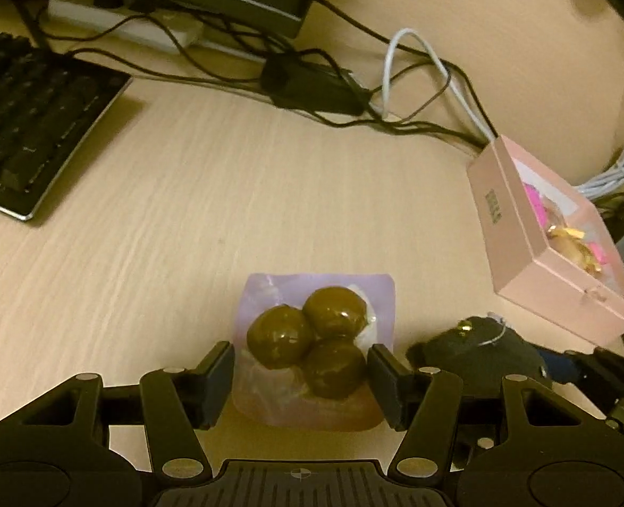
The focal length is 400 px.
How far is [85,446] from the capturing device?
0.195ft

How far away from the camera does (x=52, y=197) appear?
0.703 feet

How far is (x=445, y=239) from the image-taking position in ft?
1.149

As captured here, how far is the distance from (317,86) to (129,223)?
234 millimetres

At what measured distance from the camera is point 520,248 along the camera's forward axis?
1.050ft

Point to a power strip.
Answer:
(131, 28)

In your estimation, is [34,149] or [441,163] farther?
[441,163]

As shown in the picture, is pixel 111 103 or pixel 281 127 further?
pixel 281 127

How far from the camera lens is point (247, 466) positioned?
6.2 centimetres

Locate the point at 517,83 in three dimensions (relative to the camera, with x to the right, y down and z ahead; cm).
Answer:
(25.2, -20.7, 41.4)

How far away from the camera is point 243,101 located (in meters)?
0.356

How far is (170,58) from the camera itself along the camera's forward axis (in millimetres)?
356

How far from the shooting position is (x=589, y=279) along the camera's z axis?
0.988ft

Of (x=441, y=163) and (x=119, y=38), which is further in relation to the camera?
(x=441, y=163)

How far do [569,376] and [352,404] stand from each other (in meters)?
0.164

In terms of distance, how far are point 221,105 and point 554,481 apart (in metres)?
0.357

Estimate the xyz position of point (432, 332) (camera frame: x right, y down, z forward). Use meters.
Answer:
(0.086, 0.056, 0.274)

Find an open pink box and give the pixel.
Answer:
(548, 240)

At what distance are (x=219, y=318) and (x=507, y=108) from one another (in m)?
0.431
